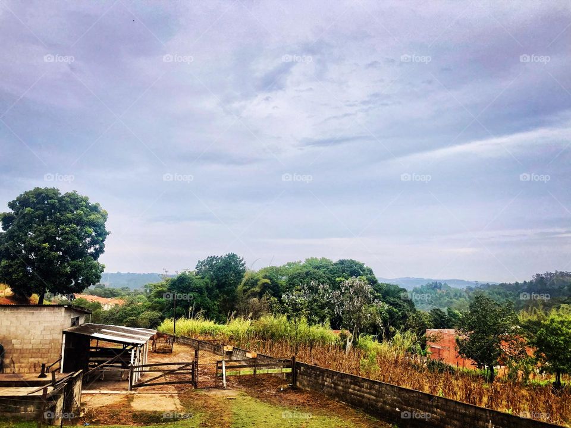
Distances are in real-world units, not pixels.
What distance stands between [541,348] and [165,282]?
33.5 metres

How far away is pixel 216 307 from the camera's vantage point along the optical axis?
39562 mm

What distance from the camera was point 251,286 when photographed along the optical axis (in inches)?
1720

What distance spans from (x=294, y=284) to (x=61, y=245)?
2279cm

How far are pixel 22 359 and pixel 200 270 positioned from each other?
29.8 meters

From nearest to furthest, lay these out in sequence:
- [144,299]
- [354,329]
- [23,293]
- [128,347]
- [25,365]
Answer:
1. [25,365]
2. [128,347]
3. [354,329]
4. [23,293]
5. [144,299]

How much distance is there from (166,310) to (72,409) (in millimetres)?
27867

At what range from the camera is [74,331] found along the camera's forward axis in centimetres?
1467

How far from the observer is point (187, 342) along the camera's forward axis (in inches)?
1017

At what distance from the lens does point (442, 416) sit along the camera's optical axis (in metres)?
9.73

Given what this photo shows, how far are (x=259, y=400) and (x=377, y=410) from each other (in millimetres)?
3755

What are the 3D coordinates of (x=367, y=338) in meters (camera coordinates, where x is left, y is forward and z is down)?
(-4.87, 24.23, 7.37)

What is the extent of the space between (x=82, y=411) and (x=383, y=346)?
1269cm

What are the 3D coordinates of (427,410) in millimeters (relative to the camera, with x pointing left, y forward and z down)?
(-3481, 10055, 4824)

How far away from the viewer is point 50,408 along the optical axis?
30.1 ft

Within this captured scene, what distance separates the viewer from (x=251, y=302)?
129 feet

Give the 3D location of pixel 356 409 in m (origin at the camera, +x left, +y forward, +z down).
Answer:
(-2.07, 11.92, 5.68)

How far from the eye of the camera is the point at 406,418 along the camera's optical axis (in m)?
10.5

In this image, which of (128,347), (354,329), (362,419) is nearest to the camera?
(362,419)

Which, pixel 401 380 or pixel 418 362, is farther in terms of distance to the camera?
pixel 418 362

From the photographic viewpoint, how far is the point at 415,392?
10.4 metres

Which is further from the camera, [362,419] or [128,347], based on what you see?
[128,347]

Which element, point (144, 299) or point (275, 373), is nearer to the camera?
point (275, 373)
